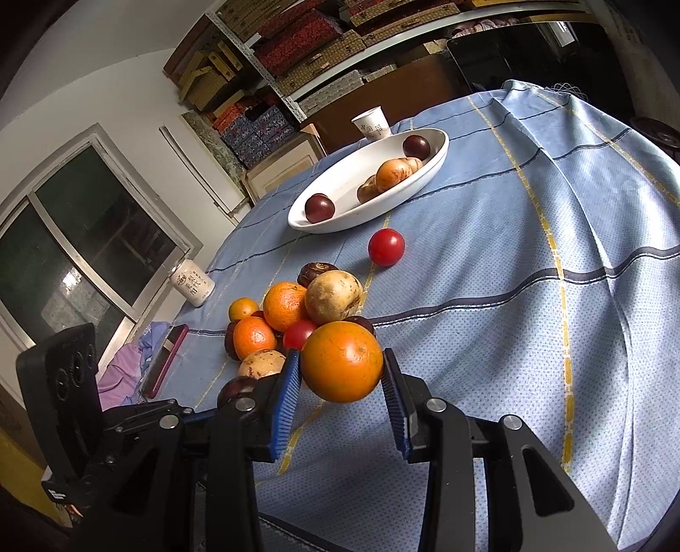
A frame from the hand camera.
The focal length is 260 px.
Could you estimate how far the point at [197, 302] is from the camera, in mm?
460 mm

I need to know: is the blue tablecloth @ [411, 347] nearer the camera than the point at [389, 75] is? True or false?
True

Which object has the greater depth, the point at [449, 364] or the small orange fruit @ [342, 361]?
The point at [449, 364]

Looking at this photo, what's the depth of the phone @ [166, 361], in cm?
38.0 cm

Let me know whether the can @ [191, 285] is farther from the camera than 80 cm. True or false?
False

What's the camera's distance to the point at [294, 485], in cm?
12.0 cm

